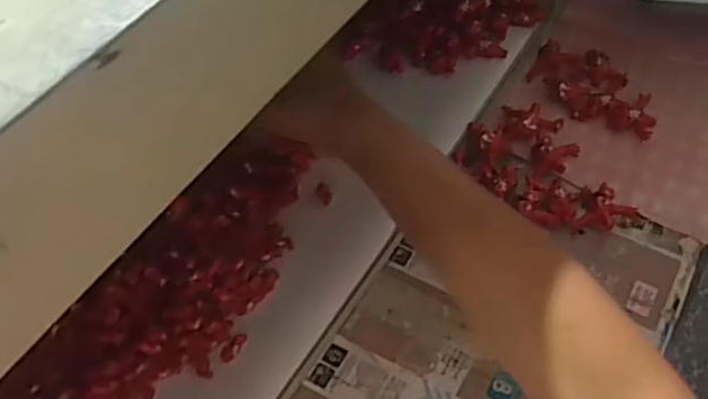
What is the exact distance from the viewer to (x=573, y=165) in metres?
0.50

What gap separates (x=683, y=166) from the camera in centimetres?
48.3

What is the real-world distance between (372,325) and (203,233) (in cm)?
12.8

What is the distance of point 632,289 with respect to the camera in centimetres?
43.8

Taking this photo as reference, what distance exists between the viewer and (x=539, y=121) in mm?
515

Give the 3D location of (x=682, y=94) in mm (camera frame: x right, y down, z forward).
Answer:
(266, -85, 510)

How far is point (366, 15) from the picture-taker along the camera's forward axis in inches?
22.77

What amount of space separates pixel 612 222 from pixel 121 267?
1.072 feet

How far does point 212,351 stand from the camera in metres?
0.45

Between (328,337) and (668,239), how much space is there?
0.801ft

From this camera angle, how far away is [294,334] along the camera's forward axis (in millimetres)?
451

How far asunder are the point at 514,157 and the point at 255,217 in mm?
194

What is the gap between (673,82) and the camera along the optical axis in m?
0.52

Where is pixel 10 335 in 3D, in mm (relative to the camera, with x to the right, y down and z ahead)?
(-103, 41, 237)

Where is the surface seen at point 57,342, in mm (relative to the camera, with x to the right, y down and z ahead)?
(-171, 84, 452)

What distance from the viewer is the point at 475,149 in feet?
1.67

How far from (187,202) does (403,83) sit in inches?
7.50

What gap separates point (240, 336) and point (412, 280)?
0.378 ft
